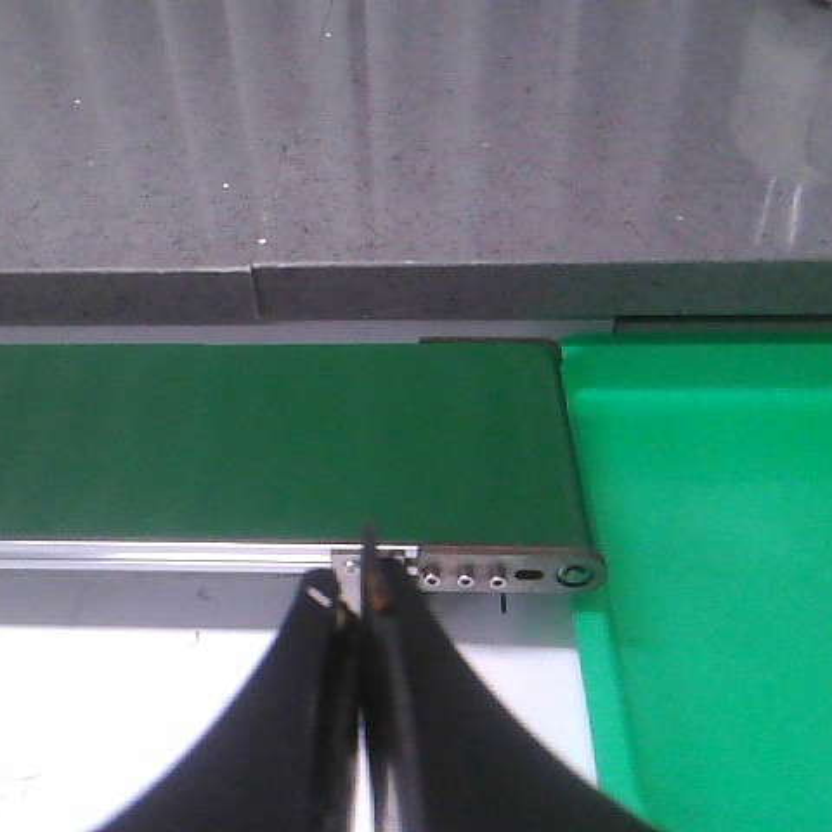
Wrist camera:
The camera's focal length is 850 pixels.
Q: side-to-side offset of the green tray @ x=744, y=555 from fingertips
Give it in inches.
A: 8.0 inches right
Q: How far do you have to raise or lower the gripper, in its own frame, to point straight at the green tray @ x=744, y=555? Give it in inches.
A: 6.4 inches down
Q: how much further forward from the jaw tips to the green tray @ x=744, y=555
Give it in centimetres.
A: 29.2 centimetres
